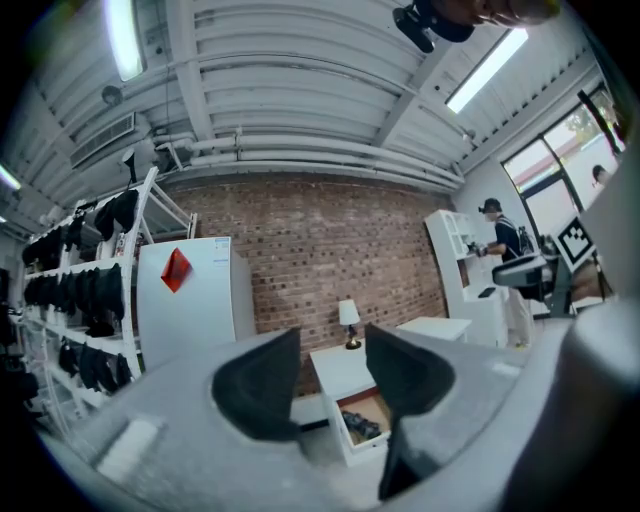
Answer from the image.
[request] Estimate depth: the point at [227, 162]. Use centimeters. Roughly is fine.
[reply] 111 centimeters
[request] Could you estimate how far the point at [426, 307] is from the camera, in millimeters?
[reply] 1493 millimeters
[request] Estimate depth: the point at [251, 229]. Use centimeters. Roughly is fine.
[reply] 122 centimeters
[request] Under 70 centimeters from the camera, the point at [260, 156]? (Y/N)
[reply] N
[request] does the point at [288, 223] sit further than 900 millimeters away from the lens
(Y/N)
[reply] Y
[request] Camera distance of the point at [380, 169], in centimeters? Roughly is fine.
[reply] 167 centimeters
